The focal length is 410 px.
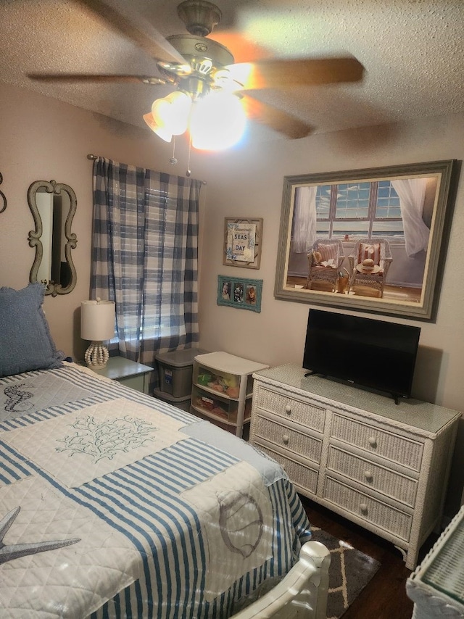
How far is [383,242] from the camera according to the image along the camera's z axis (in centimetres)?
251

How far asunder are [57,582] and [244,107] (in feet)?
7.68

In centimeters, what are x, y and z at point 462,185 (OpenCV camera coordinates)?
(126, -67, 223)

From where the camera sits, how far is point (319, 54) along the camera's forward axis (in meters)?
1.69

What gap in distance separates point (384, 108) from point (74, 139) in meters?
1.93

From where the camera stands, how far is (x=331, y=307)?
2.78 m

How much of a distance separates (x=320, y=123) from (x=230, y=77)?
3.34 feet

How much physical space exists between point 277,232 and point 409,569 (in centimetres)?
221

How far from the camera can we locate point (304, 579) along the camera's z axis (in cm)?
125

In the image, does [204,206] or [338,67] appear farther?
[204,206]

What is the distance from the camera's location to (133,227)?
9.96 feet

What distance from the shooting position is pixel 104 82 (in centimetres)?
212

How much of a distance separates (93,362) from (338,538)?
185 cm

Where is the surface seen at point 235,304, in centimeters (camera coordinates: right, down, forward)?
(3, -4, 336)

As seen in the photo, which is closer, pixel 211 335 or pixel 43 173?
pixel 43 173

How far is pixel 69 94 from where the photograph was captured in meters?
2.45

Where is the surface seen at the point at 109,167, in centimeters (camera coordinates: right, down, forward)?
(-85, -99, 285)

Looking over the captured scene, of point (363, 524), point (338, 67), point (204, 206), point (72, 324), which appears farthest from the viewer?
point (204, 206)

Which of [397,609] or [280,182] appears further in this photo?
[280,182]

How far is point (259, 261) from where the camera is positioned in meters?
3.18

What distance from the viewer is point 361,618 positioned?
69.6 inches

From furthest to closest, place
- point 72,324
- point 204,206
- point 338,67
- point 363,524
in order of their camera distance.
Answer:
point 204,206, point 72,324, point 363,524, point 338,67

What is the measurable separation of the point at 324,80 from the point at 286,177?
3.33 ft
